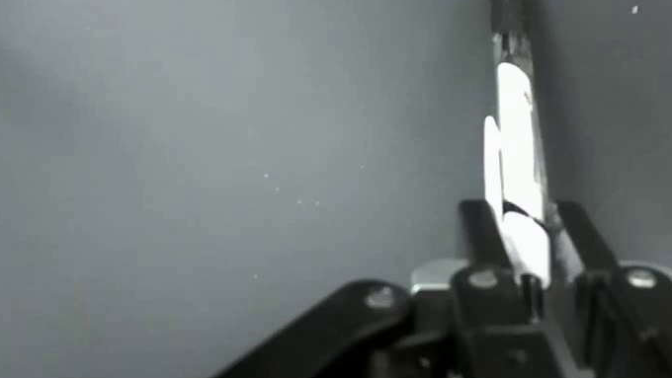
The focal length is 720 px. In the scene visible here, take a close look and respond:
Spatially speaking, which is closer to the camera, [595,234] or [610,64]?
[595,234]

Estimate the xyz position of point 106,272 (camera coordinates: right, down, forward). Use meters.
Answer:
(-0.078, 0.029, 0.256)

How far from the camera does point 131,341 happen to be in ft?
0.823

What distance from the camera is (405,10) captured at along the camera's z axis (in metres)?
0.240

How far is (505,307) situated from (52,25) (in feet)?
0.706

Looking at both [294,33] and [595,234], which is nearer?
[595,234]

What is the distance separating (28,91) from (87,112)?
0.025 metres

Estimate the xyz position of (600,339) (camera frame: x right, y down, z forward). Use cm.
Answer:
(4.8, 2.7, 12.8)

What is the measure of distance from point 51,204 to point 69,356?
0.053 metres

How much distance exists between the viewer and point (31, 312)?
261 mm

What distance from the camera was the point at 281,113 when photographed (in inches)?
9.71

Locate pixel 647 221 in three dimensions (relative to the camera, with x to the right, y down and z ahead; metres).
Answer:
(0.095, 0.010, 0.215)

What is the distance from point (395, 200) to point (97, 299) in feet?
0.353

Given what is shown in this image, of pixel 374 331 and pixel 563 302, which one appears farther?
pixel 563 302

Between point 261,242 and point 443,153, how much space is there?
67 mm

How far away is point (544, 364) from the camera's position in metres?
0.096

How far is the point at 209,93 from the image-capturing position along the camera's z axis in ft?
0.832

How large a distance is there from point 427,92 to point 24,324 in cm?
16.0

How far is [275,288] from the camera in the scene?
0.790 feet

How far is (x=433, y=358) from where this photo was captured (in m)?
0.122

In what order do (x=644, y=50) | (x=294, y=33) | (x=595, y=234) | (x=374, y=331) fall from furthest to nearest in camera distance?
(x=294, y=33), (x=644, y=50), (x=595, y=234), (x=374, y=331)

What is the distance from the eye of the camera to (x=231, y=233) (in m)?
0.246

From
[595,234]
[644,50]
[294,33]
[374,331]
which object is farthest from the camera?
[294,33]
